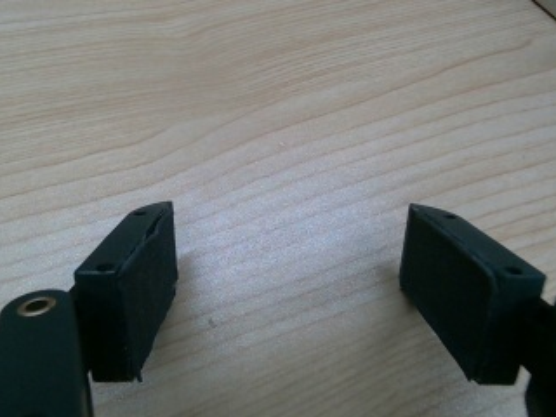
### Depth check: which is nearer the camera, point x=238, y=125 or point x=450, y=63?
point x=238, y=125

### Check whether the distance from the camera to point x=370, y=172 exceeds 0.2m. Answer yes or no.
no

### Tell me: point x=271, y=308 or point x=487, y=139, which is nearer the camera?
point x=271, y=308

